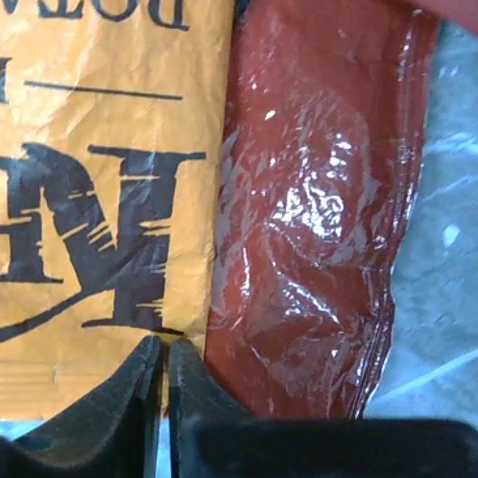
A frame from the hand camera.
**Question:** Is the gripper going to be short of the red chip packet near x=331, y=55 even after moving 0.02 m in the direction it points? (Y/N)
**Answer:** Y

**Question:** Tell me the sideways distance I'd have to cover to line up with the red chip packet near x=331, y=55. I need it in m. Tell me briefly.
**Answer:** 0.040 m right or so.

